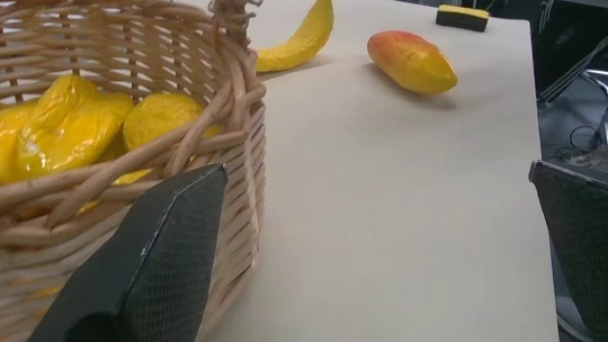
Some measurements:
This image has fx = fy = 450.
**Question:** Is the mango farther from the right or left edge of the photo?
1. left 2. right
**Answer:** 1

**Question:** If you cut the photo in half but wanted to keep the mango, which half would you throw away, right or left?
1. left 2. right
**Answer:** 1

**Question:** Suppose the basket at pixel (139, 43) gets nudged to the left in the picture; would it end up more centred?
1. yes 2. no
**Answer:** 2

